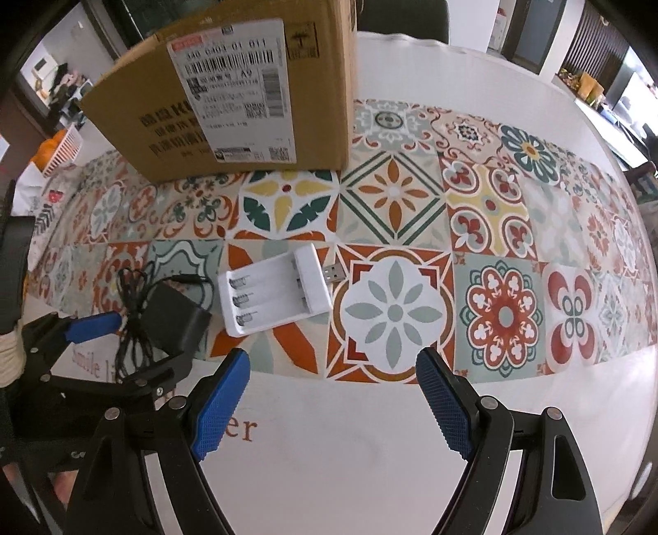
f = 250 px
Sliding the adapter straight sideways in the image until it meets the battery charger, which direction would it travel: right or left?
right

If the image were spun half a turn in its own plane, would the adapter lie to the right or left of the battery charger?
right

